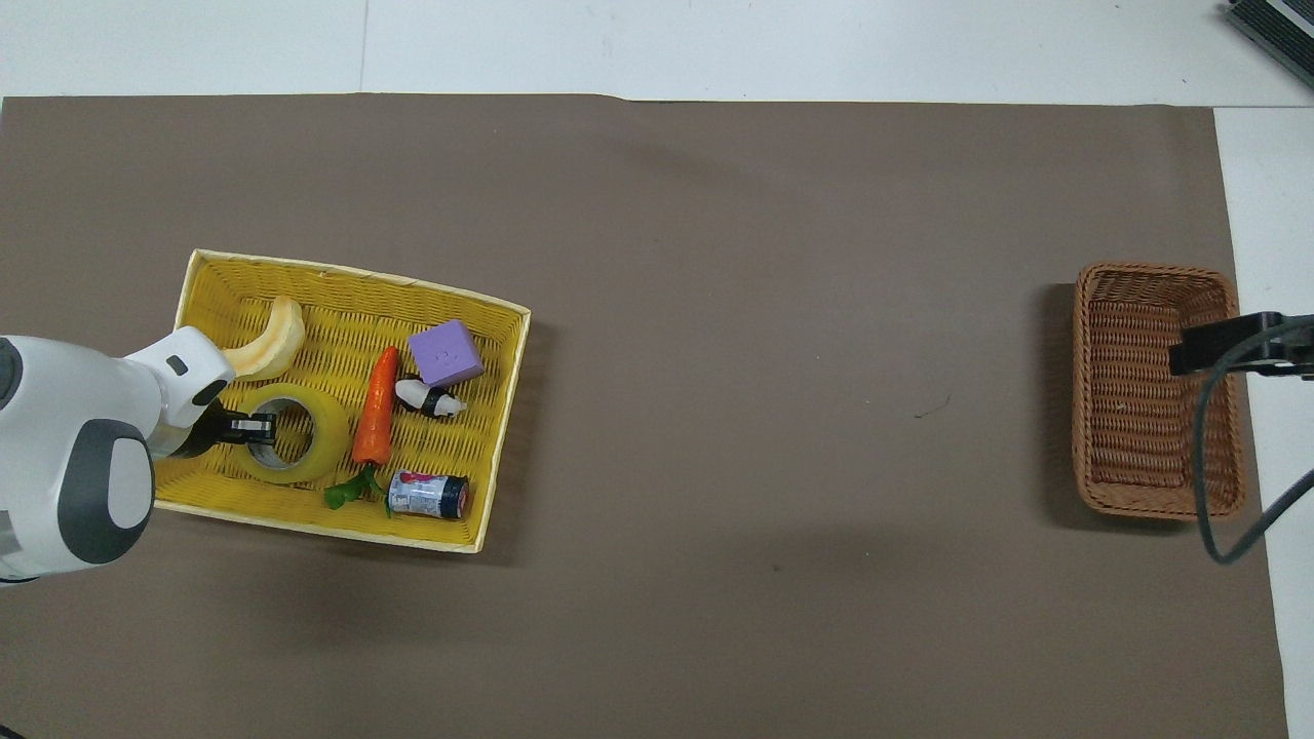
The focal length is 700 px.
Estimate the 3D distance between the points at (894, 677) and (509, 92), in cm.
87.7
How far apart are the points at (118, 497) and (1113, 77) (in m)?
1.208
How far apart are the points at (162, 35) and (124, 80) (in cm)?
7.9
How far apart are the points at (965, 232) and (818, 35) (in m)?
0.333
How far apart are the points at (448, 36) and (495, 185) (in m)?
0.220
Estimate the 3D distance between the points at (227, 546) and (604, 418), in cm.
47.1
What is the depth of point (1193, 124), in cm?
93.2
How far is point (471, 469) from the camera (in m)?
0.850
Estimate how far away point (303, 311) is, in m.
0.854
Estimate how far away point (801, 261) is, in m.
0.900
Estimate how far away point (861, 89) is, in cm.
93.7
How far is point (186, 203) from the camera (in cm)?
90.2
